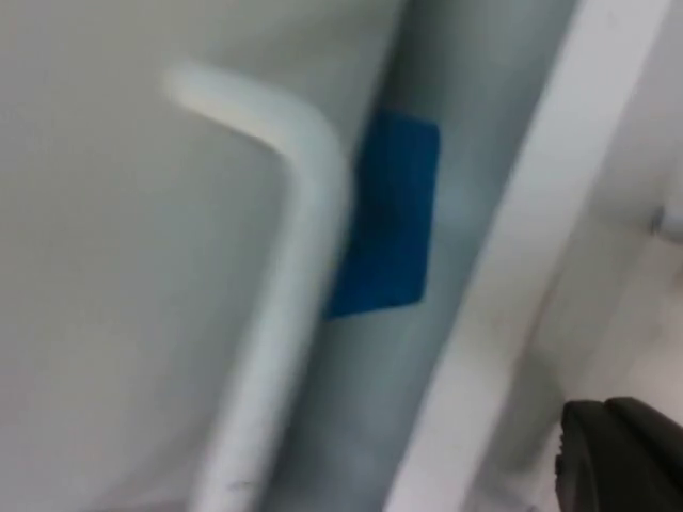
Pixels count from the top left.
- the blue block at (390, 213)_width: 2 cm.
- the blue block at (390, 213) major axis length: 6 cm.
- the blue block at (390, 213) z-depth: 18 cm.
